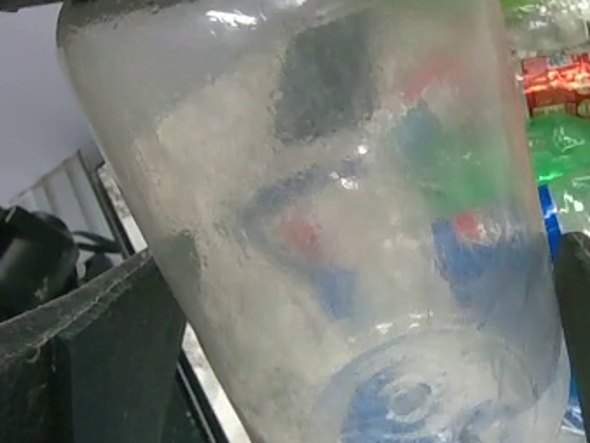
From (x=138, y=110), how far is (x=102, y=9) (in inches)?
0.58

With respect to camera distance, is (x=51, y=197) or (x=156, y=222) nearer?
(x=156, y=222)

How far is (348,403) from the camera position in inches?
4.87

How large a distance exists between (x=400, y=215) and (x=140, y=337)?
48mm

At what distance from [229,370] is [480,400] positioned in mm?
46

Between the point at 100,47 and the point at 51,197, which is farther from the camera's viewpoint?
the point at 51,197

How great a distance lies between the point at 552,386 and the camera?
13.5 cm

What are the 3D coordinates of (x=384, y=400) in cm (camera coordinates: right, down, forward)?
(1.6, 3.1, 12.2)

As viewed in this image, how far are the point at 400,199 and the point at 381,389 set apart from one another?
3.6cm

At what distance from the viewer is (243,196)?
106 millimetres

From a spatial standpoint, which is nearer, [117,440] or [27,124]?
[117,440]

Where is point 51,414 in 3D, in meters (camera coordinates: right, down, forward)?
(-0.030, 0.024, 0.094)

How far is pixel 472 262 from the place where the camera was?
11.7 centimetres

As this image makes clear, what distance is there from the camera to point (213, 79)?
9.7cm

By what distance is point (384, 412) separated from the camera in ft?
0.405

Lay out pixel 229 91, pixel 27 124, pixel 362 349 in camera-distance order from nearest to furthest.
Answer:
1. pixel 229 91
2. pixel 362 349
3. pixel 27 124

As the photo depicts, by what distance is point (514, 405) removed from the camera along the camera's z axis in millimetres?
129

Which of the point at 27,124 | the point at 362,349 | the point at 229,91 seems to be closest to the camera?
the point at 229,91

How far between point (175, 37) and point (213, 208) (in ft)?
0.090

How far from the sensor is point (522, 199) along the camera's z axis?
12.2 cm

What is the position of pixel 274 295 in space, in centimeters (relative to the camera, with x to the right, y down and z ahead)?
(-0.3, 1.2, 11.5)

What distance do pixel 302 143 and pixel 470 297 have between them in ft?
0.139

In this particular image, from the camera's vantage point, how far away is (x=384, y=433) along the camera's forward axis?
125mm
